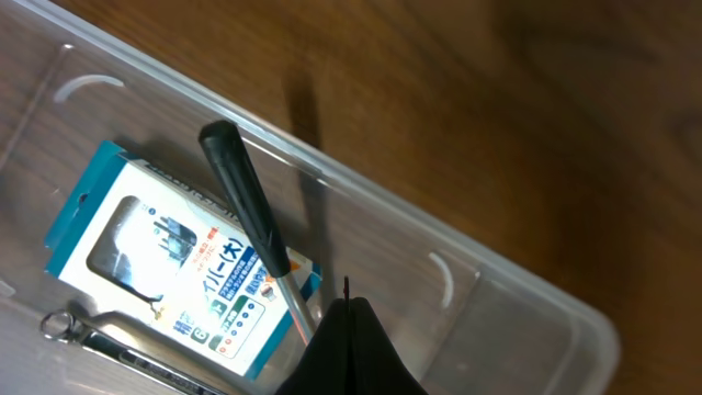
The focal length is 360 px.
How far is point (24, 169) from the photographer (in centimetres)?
20.9

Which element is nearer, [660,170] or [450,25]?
[450,25]

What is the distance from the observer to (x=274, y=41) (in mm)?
214

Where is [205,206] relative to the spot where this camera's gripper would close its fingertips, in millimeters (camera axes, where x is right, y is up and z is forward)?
(-79, 29, 104)

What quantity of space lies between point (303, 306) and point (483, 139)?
15.5 centimetres

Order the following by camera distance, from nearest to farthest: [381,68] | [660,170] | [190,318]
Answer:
[190,318]
[381,68]
[660,170]

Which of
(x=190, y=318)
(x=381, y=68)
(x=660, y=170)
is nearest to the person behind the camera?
(x=190, y=318)

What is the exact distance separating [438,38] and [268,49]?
106 millimetres

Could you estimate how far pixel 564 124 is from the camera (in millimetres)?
236

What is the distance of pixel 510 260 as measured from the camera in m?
0.242

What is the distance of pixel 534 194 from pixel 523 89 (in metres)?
0.070

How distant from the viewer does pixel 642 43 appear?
0.235 meters

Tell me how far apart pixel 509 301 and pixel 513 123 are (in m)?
0.121

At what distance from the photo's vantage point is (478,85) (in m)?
0.228

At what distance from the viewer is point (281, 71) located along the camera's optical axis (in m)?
0.216

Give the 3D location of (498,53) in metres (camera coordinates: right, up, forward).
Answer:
(0.097, 0.092, 0.227)

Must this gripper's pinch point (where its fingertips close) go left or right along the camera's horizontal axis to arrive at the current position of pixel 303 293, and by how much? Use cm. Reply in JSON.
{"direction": "left", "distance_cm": 2.6}

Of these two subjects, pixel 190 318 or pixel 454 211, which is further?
pixel 454 211

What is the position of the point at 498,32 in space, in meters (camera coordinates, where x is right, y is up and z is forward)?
(0.096, 0.105, 0.226)

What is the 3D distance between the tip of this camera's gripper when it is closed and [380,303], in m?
0.148

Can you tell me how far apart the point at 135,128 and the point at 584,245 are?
0.995 feet

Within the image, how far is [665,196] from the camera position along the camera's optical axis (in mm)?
248

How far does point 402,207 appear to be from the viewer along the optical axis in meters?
0.231

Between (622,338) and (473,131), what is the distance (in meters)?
0.189

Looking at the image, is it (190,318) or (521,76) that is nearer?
(190,318)

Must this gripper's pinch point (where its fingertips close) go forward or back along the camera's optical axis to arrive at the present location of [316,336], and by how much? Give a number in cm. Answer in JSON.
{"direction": "back", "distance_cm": 2.3}

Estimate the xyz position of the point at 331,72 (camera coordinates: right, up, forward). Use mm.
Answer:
(-10, 76, 219)
